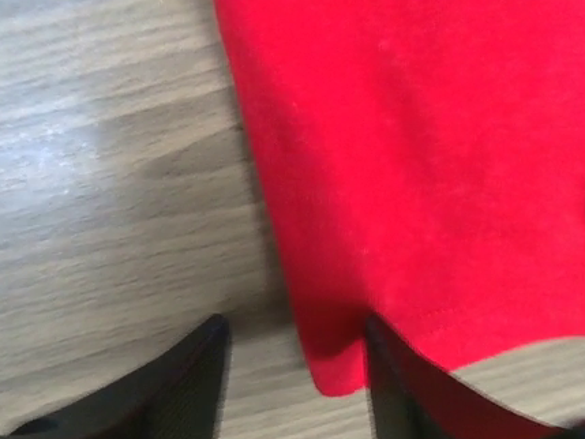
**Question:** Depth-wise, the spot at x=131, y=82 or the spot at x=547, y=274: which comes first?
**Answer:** The spot at x=131, y=82

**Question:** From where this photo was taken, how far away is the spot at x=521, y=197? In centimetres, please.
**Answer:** ~13.9 cm

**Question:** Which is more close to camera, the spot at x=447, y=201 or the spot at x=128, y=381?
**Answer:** The spot at x=128, y=381

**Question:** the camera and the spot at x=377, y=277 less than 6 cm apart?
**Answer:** No

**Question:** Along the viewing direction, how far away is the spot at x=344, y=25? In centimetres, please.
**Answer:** ~11.4 cm

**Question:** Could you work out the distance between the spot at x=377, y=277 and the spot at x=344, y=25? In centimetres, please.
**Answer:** ~6.5 cm

